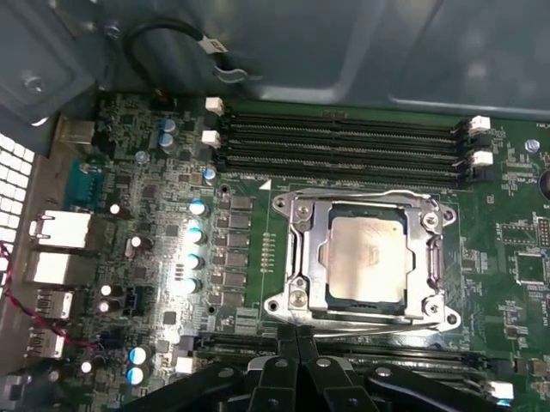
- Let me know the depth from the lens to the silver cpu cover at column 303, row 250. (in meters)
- 0.18 m
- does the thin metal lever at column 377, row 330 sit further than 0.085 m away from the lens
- yes
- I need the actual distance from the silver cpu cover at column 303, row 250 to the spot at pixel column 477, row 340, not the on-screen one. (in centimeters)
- 10 cm
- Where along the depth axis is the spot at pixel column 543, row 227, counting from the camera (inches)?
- 7 in
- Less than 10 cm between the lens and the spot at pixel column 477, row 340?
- no
